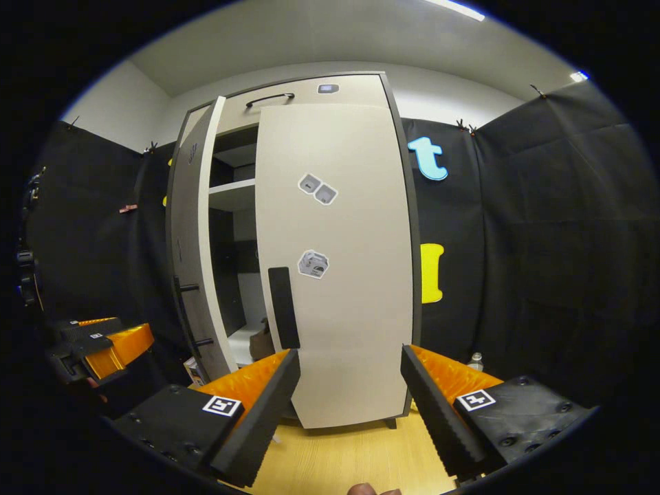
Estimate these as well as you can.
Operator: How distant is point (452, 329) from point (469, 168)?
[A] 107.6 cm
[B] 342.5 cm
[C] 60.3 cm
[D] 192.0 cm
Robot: [A] 107.6 cm
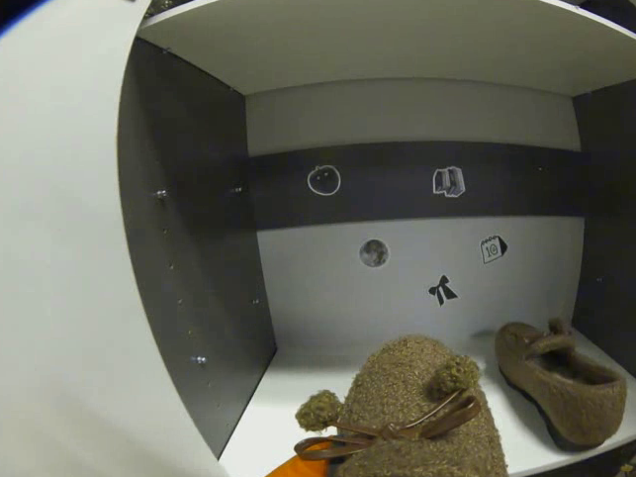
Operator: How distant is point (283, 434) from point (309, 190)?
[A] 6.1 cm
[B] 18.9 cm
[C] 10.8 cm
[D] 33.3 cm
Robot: [D] 33.3 cm
